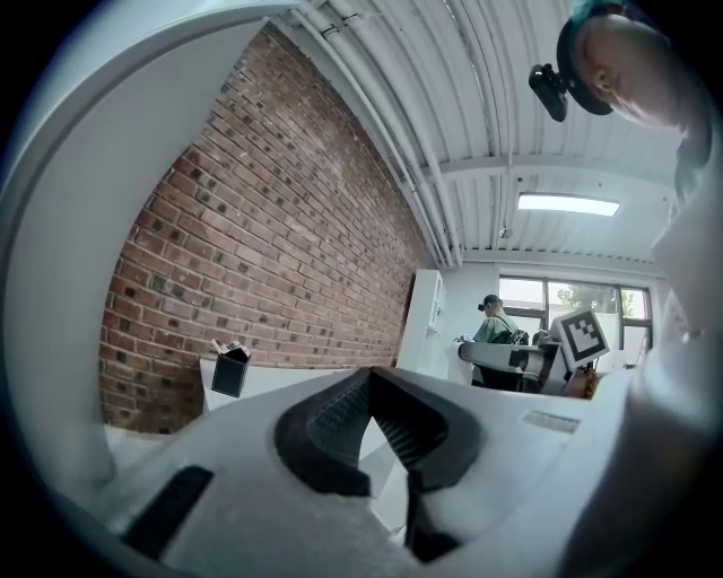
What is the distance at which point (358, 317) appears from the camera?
49.97 inches

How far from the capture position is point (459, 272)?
2906 mm

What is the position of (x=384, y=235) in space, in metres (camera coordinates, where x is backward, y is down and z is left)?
(-1.480, -0.459, -0.172)

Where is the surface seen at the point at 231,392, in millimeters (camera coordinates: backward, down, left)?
(-375, 311, 394)

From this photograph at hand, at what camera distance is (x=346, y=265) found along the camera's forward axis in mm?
1120

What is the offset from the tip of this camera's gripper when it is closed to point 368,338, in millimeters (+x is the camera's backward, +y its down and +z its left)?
(-1287, 382, -21)

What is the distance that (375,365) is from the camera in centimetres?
151.6

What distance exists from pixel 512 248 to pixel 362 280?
284.9 centimetres

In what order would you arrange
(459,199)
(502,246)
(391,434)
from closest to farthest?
(391,434) → (459,199) → (502,246)

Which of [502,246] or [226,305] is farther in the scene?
[502,246]

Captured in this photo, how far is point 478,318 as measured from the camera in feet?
8.16

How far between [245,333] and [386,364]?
4.737 feet

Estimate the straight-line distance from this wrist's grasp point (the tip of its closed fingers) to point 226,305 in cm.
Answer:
72.5

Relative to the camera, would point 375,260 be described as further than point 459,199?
No

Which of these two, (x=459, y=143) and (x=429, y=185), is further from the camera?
(x=429, y=185)

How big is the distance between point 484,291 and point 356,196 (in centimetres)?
264.6

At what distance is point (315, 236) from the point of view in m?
0.90

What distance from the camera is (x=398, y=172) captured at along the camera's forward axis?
5.193 ft

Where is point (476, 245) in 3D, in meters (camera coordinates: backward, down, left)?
(-2.669, -0.729, -1.960)

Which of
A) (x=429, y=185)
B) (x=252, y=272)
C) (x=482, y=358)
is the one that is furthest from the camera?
(x=429, y=185)

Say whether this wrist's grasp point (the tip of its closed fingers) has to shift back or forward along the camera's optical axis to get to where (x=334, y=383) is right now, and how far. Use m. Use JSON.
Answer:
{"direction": "back", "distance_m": 0.022}

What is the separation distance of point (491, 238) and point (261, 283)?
3144 millimetres

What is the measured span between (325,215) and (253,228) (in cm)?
43.0

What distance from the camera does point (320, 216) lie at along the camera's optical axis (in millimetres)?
906

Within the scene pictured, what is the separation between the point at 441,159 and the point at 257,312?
2.15 m

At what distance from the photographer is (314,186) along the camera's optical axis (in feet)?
2.78

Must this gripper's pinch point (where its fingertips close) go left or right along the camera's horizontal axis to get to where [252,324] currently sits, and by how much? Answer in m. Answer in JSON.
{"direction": "left", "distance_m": 0.504}
